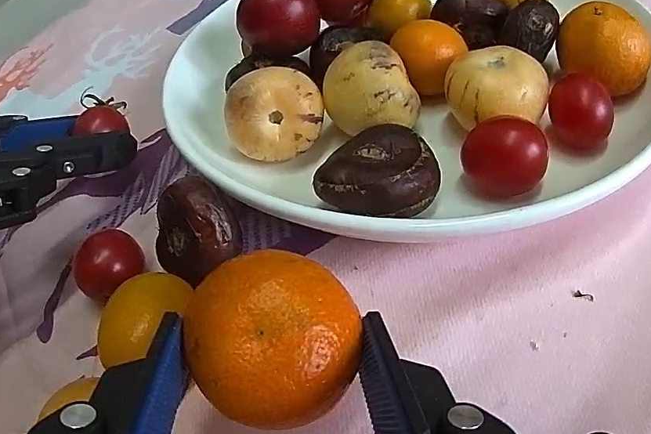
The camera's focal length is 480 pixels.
Prompt: Is the orange located at (x=273, y=328) small enough across to fit a 65 mm opening?
Response: Yes.

Prompt: Find which of the orange located at (x=273, y=328) and the dark purple fruit located at (x=386, y=173) lies farther from the camera.
Response: The dark purple fruit.

Prompt: Camera-to-yellow-orange round fruit located at (x=425, y=45) range?
Response: Approximately 195 mm.

